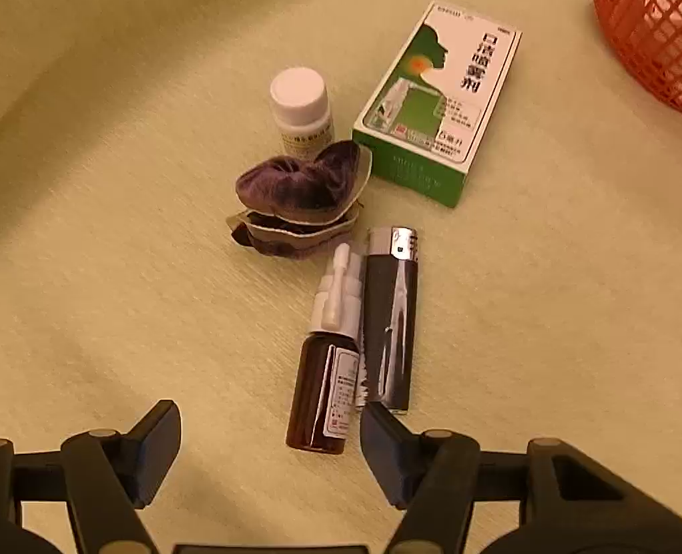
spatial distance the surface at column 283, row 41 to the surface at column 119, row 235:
0.15 metres
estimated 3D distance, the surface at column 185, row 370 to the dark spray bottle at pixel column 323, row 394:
0.06 metres
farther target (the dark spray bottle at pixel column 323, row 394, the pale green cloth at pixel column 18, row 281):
The pale green cloth
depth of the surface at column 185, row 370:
0.19 metres
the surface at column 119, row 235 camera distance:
0.22 metres
